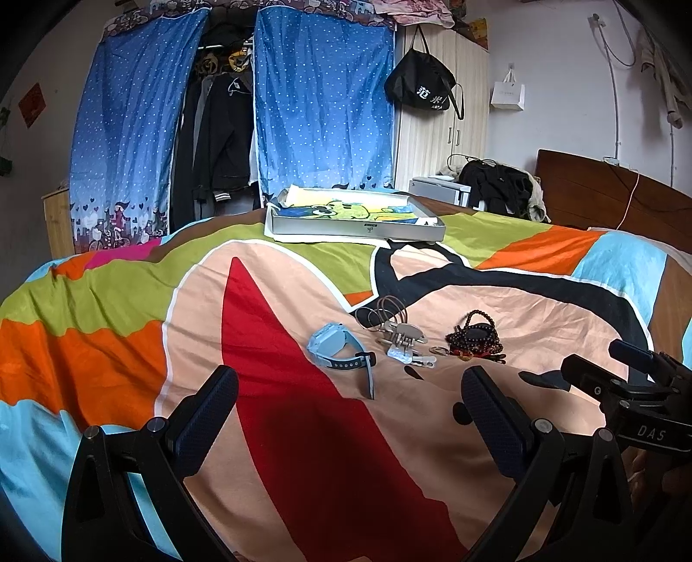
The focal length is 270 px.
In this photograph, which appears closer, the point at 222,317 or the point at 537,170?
the point at 222,317

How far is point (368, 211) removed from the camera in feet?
2.055

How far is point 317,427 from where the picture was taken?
19.8 cm

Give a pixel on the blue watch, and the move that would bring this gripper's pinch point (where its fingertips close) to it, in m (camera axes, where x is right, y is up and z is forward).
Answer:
[341,350], offset (-0.007, -0.037, 0.184)

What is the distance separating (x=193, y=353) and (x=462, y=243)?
0.567 meters

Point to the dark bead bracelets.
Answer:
(476,335)

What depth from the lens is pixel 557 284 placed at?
0.391 m

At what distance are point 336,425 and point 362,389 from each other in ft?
0.211

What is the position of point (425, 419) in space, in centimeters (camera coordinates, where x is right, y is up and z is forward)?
(6.9, -11.4, 21.0)

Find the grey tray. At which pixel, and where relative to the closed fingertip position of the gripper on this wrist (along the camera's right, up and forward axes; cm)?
(354, 228), offset (1.2, 14.9, 34.1)

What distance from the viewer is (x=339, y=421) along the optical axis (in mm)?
207

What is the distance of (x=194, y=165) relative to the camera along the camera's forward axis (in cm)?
88.7

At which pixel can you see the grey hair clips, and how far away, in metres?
(399, 340), 0.328 metres

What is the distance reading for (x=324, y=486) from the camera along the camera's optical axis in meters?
0.149

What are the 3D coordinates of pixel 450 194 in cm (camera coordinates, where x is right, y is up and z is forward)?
(43.2, 40.5, 100.1)

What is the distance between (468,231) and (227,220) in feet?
1.873

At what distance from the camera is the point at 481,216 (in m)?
0.705

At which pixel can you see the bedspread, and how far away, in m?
[129,329], 0.278 m

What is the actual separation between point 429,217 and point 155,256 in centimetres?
61.5

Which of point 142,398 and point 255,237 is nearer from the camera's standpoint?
point 142,398

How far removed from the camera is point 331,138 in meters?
1.045
